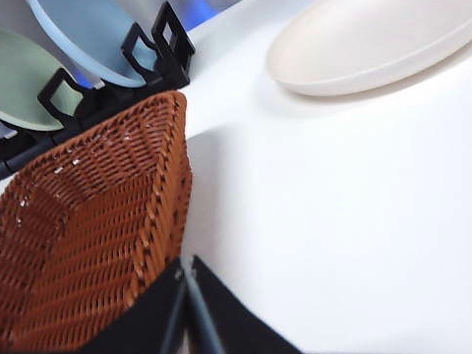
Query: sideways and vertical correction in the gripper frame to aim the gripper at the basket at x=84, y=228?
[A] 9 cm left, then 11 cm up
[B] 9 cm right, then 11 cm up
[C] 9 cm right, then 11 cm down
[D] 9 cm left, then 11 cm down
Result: D
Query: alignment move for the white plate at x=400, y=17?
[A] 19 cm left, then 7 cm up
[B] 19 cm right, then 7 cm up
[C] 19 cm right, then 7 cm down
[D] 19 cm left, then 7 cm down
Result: B
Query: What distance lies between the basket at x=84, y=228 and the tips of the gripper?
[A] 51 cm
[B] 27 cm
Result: B
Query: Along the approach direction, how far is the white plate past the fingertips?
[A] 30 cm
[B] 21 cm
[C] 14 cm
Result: A
